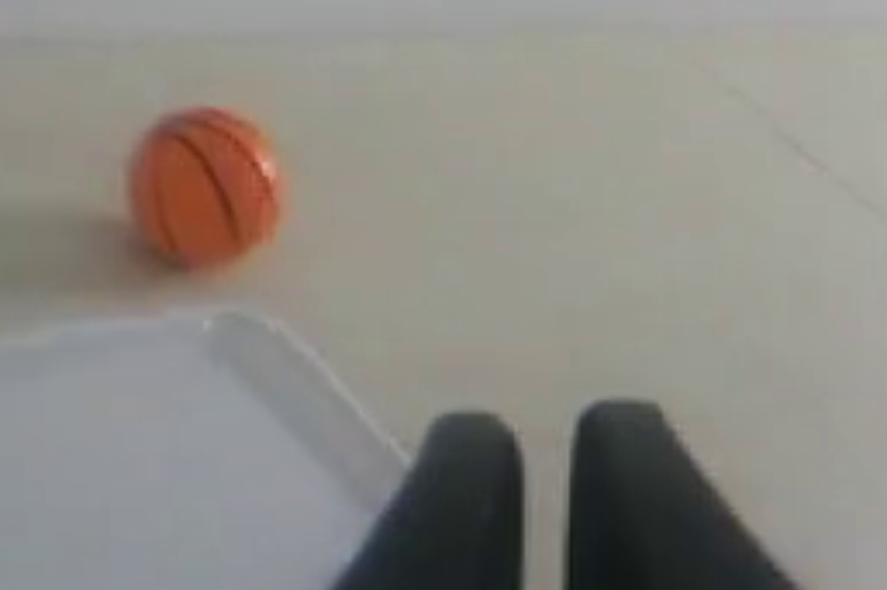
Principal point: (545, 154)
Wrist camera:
If the camera's axes are x right, y down, z forward, what are the coordinates of the orange ball relative to the camera, in centimeters?

[-12.8, 1.3, 64.0]

